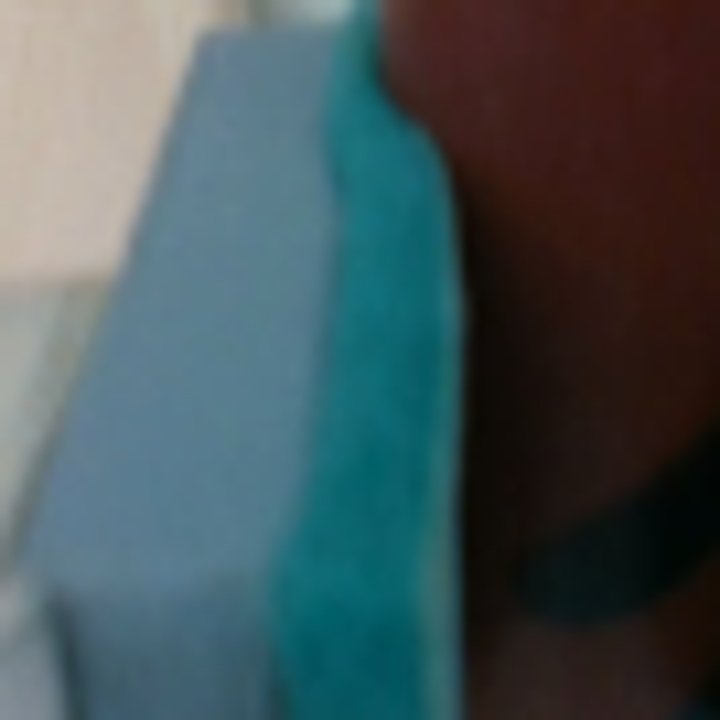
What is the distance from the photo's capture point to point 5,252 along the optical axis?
17.9 cm

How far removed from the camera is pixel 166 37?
16.4 cm

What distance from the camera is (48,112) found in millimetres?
173

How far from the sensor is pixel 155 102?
16.9cm

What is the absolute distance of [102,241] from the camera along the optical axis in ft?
0.578

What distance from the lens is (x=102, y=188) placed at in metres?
0.174

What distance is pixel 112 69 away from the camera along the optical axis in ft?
0.556

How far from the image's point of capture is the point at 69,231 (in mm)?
176

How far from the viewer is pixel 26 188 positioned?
176 millimetres
